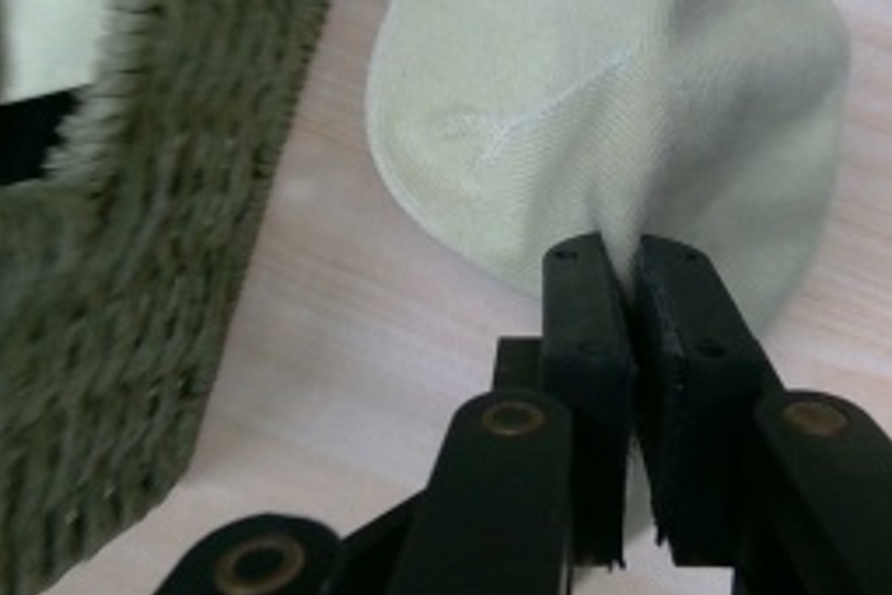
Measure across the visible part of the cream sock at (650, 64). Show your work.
Physical span ~ 9.7 cm
Edge pixels: (382, 32), (840, 87)
Span in the image = sqrt((840 - 382)**2 + (87 - 32)**2) = 461 px
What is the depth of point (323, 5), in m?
0.173
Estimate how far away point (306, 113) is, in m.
0.182
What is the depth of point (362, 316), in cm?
18.9
